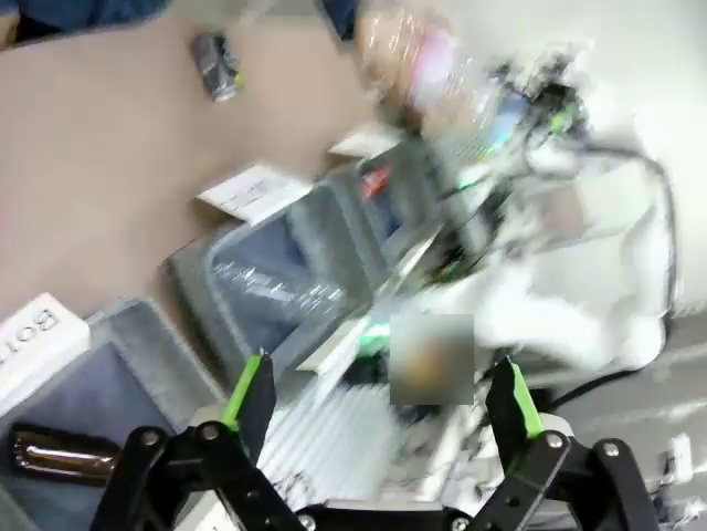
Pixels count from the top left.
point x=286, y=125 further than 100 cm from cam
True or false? false
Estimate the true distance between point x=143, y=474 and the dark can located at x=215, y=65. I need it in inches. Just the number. 23.5
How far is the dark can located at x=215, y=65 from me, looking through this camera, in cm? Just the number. 52.8
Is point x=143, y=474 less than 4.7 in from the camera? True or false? true
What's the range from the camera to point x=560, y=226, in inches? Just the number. 101.8
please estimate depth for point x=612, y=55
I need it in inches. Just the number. 85.8
